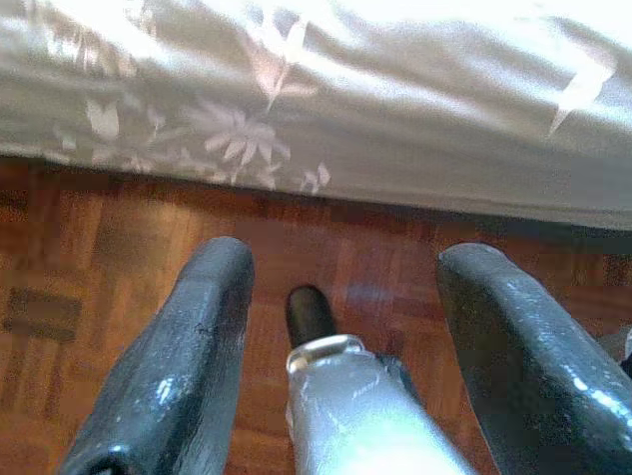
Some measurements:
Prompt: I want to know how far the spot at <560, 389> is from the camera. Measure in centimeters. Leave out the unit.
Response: 5.7

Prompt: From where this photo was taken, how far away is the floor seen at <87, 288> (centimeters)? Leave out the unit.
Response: 67.4

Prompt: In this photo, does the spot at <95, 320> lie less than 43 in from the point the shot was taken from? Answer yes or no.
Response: yes

